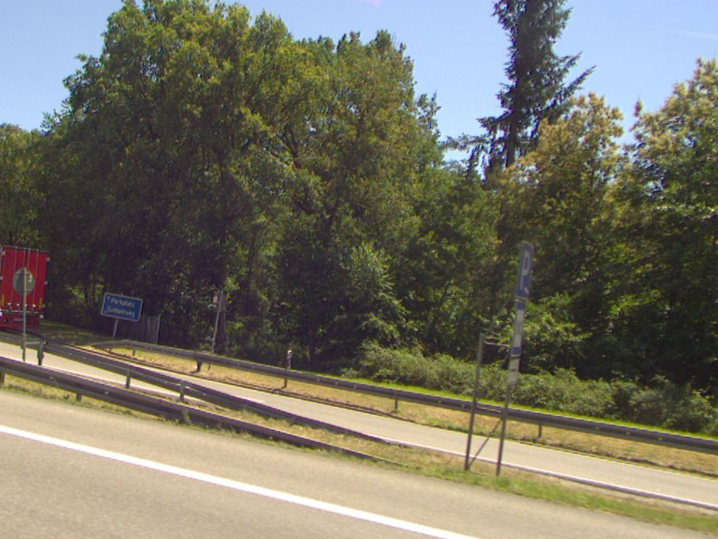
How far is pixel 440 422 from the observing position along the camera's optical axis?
74.3 feet

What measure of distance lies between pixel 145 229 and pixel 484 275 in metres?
18.6

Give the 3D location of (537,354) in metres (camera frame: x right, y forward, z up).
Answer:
(7.40, 35.24, -3.53)

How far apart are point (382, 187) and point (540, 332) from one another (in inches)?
442

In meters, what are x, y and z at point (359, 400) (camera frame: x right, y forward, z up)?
(-0.05, 24.37, -3.90)

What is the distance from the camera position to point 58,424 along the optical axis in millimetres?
10309

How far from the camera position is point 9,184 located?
4535 centimetres

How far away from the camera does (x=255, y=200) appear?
36959mm

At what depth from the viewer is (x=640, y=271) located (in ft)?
129

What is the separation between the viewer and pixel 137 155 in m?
39.5

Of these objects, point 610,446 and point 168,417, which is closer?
point 168,417

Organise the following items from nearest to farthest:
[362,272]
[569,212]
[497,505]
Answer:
[497,505], [362,272], [569,212]

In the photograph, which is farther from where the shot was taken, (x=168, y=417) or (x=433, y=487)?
(x=168, y=417)

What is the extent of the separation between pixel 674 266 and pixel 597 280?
5.01m

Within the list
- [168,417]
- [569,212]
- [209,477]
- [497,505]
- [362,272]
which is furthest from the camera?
[569,212]

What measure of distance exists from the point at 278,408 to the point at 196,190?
2313 cm

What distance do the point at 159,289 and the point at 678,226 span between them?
81.3 ft

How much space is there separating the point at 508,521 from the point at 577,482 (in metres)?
6.07

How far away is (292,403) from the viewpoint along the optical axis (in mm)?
22270

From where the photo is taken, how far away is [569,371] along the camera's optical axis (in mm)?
34817

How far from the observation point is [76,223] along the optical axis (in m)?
46.9

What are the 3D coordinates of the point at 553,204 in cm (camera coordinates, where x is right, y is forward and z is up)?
(959, 4275, 309)
